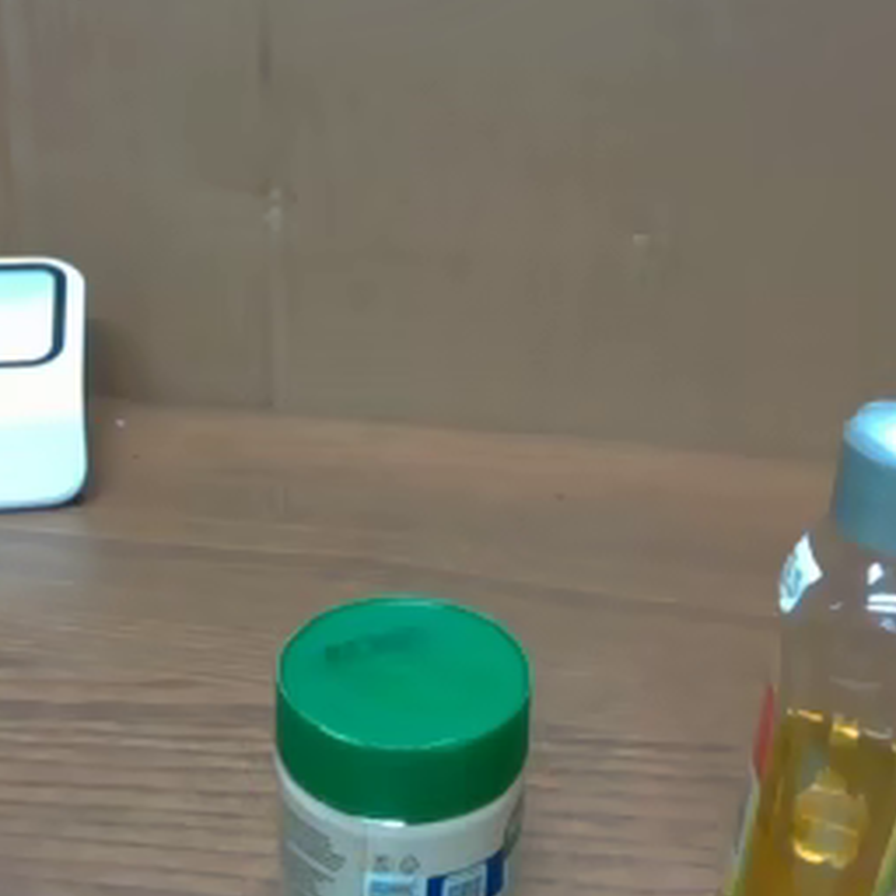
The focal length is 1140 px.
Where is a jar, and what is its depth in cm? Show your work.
Pixel: (404, 680)
Edge pixels: (281, 792), (519, 792)
Span in the image = 519 - 281 = 238 px
Physical span ≈ 5.9 cm
Depth = focal length × physical span / span in the image = 1140 × 5.9 / 238 = 28.3 cm
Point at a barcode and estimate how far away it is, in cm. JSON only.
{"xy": [390, 890], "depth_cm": 28.0}
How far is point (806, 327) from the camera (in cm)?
58.5
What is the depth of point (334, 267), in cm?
61.5
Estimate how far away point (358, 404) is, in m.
0.647
